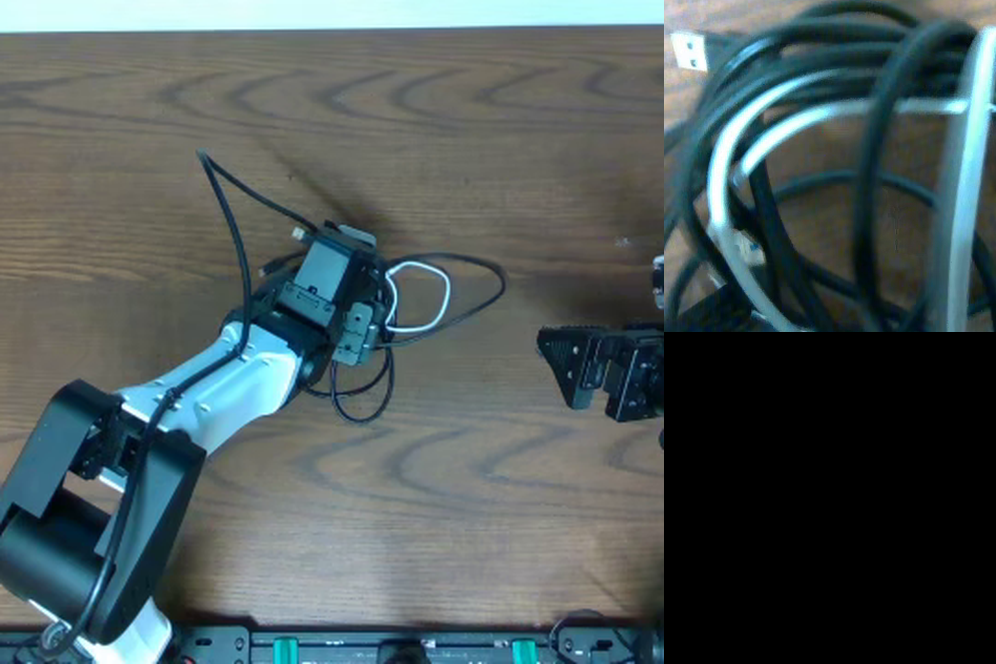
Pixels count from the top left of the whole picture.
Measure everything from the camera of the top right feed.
Q: Can you tell how far the spot at <665, 259> is from the camera in millimetres?
A: The depth is 134 millimetres.
Q: Tell me how far into the scene the spot at <818, 203> sits, measured from the camera. Use millimetres.
A: The depth is 122 millimetres.
Q: Where along the depth axis is the silver USB plug at pixel <691, 51>, counting from the camera in millimetres?
A: Around 140 millimetres.
Q: In terms of depth, which comes first from the camera: the spot at <984, 78> or the spot at <799, 146>?
A: It looks like the spot at <984, 78> is nearer.
Q: So how far away from us is the spot at <705, 324> in this picture in millimetres?
A: About 79 millimetres.
Q: Give the depth of the spot at <931, 271> relative to the camera. Use millimetres.
A: It's about 109 millimetres away.
